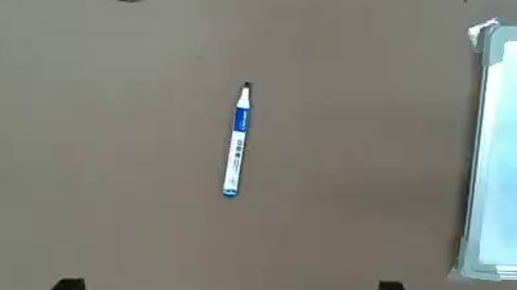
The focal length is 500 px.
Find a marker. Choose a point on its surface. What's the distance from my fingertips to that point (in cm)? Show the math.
Where the fingertips would meet: pixel (235, 289), depth ≈ 15.6 cm
Marker: pixel (237, 141), depth ≈ 57.9 cm
Forward = object depth - fingertip depth = 57.9 - 15.6 = 42.3 cm
Right of the fingertips ≈ -1.9 cm
Down from the fingertips ≈ -3.4 cm
Distance = √(forward² + right² + down²) = √(42.3² + (-1.9)² + (-3.4)²) = 42.5 cm
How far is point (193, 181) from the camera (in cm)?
59.8
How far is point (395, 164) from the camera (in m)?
0.587
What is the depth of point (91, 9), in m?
0.579
